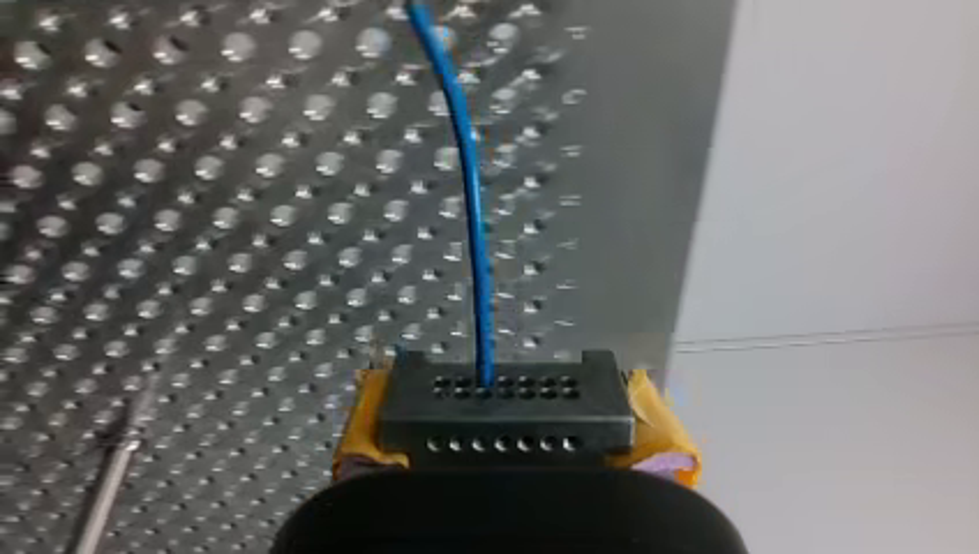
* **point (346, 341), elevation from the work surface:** 0.0 inches.
